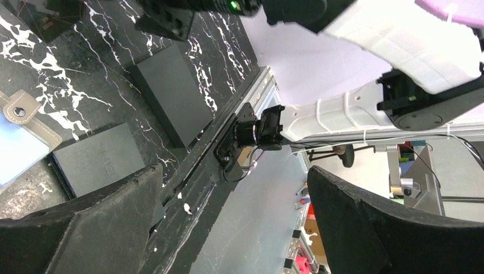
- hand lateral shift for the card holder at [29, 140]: left by 8.3 in
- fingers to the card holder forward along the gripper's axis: 3.0 in
